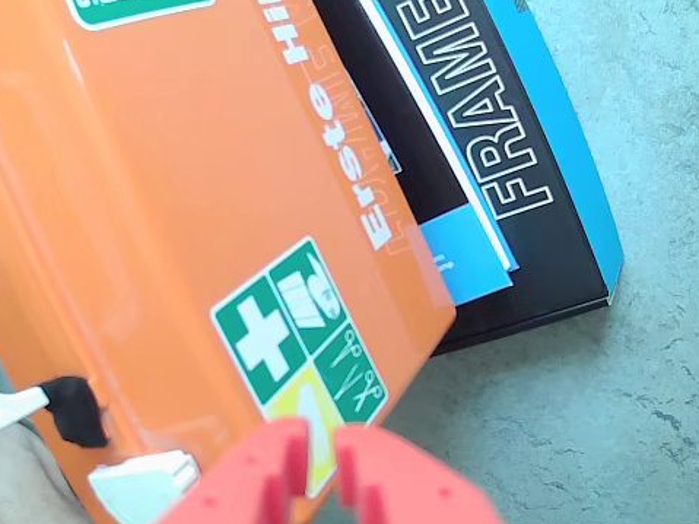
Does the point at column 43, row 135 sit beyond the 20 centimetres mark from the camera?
No.
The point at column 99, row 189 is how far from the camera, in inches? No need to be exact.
It's roughly 5 inches from the lens.
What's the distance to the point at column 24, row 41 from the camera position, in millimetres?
Around 134 millimetres.
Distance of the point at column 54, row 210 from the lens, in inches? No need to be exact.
Roughly 6 inches from the viewpoint.
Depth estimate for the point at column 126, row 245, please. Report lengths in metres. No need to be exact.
Estimated at 0.14 metres.
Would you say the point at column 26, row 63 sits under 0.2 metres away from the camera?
Yes.
